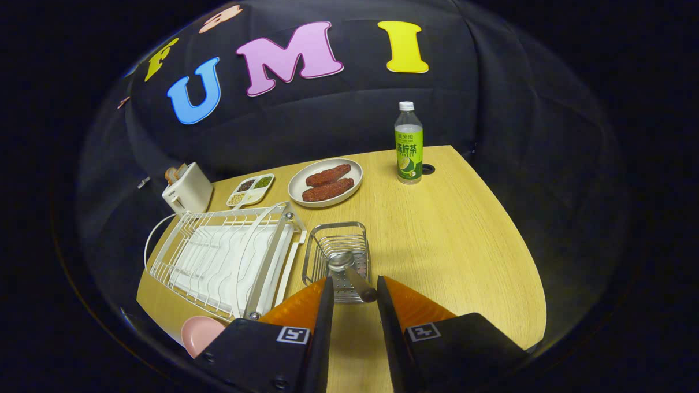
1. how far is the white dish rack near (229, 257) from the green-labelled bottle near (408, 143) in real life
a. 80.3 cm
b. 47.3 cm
b
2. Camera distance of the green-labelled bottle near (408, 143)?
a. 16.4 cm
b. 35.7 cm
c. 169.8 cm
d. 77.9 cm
b
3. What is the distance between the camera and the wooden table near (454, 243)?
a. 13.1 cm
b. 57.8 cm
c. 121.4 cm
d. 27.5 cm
d
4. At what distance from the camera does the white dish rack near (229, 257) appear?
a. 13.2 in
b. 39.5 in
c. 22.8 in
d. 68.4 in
a
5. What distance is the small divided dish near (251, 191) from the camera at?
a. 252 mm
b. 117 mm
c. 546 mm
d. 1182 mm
c
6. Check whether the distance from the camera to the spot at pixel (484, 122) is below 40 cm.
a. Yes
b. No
b
